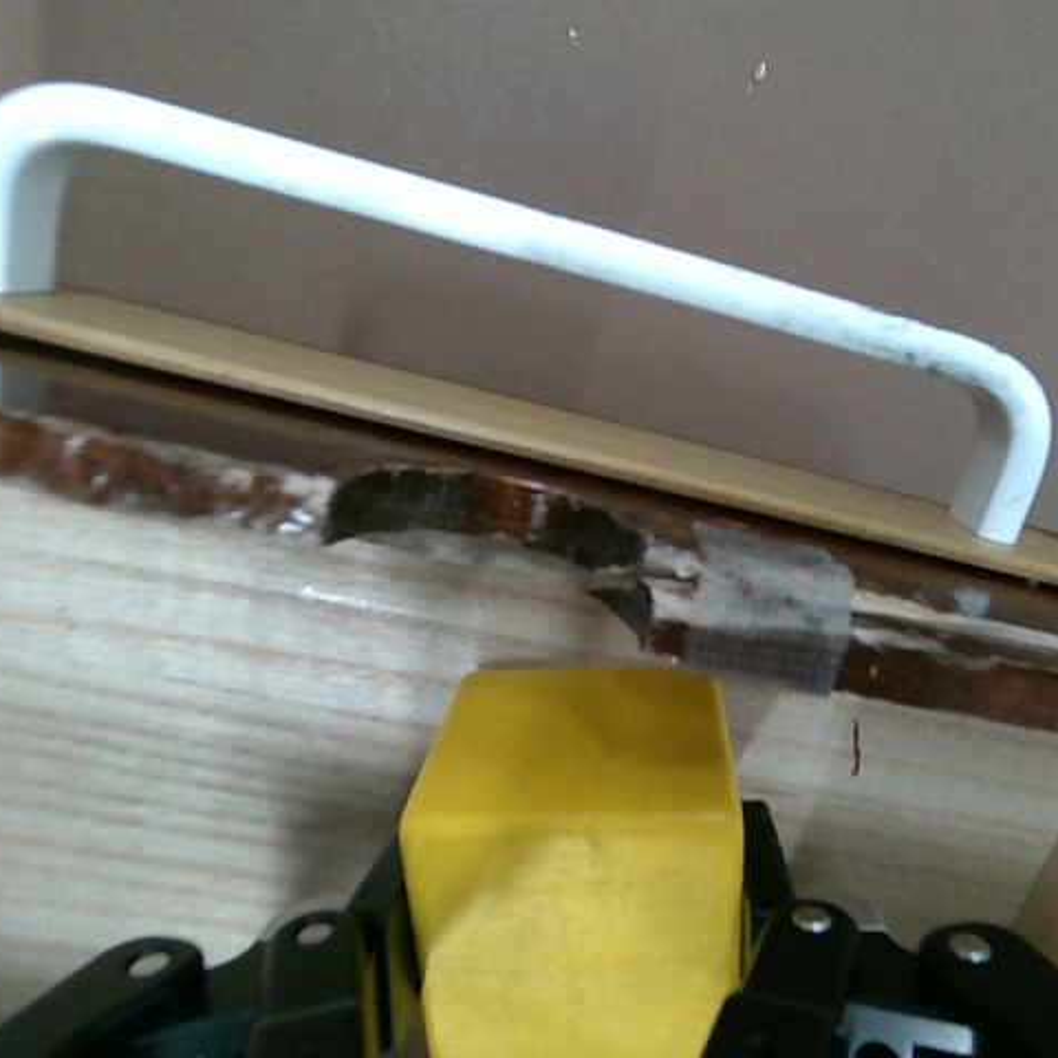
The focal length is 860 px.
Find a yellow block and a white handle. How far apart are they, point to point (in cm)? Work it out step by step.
Yellow block: at (576, 838), depth ≈ 12.7 cm
White handle: at (23, 148), depth ≈ 11.2 cm
Gap across the image ≈ 12.0 cm
Depth gap = 12.7 - 11.2 = 1.5 cm
Total distance = sqrt(gap across the image^2 + depth gap^2) = sqrt(12.0^2 + 1.5^2) = 12.1 cm
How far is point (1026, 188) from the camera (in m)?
0.264
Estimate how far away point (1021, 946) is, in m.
0.107
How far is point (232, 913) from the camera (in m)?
0.193
